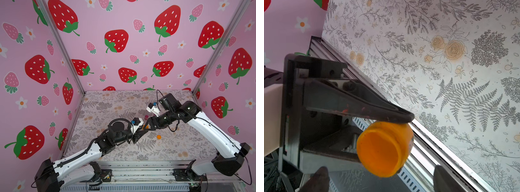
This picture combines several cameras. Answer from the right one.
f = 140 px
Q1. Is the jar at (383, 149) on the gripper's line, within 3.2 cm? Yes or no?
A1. Yes.

